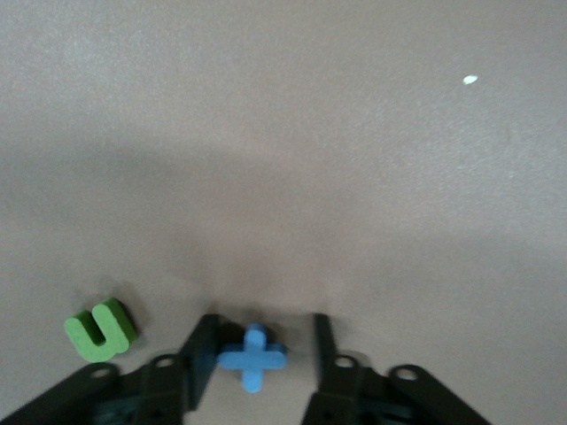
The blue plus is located 0.017 m from the end effector's fingertips.
